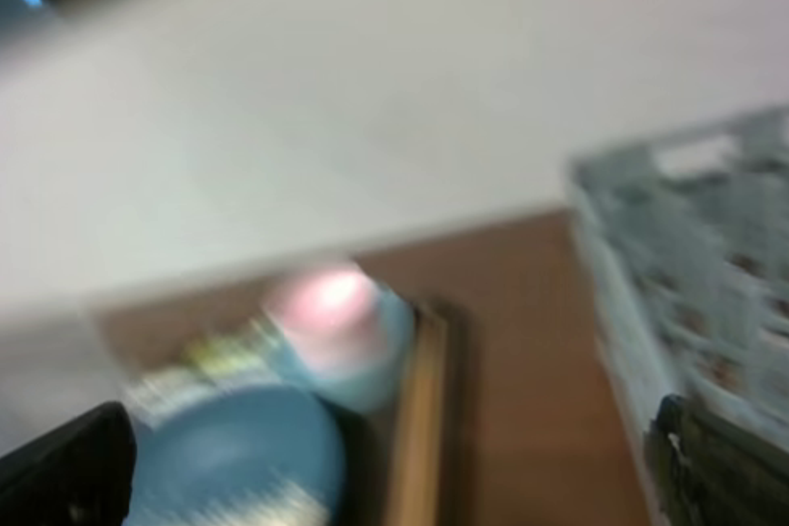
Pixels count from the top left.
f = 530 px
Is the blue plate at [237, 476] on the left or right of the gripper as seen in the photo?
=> It's left for the blue plate at [237, 476].
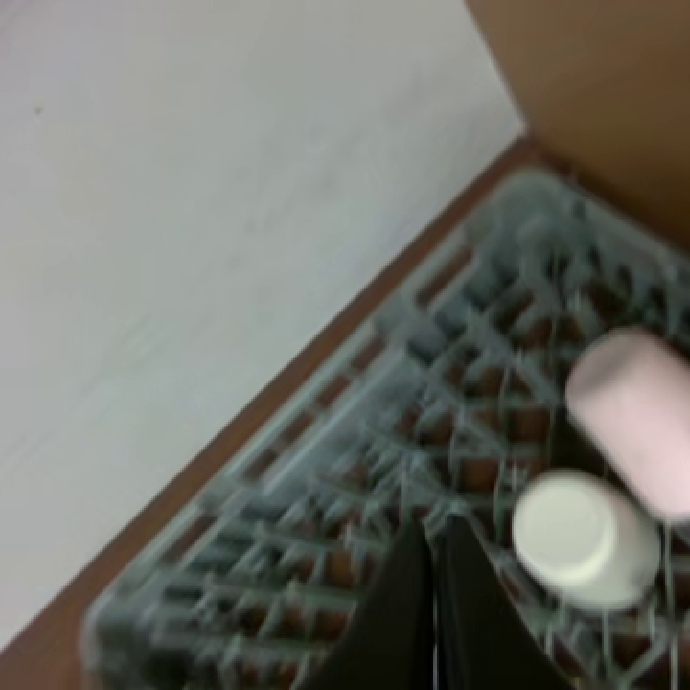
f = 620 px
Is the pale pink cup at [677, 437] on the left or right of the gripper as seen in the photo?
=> It's right for the pale pink cup at [677, 437].
